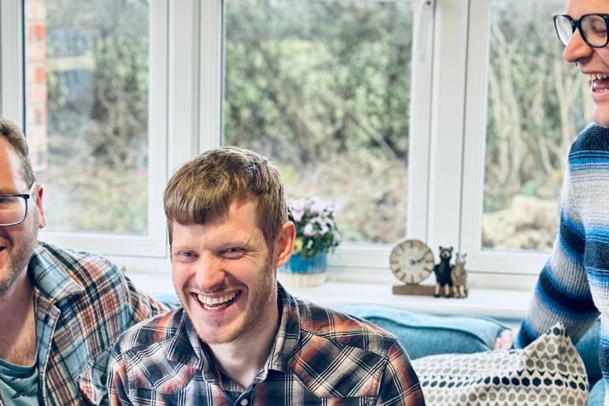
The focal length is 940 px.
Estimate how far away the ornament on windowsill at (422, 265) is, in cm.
291.6
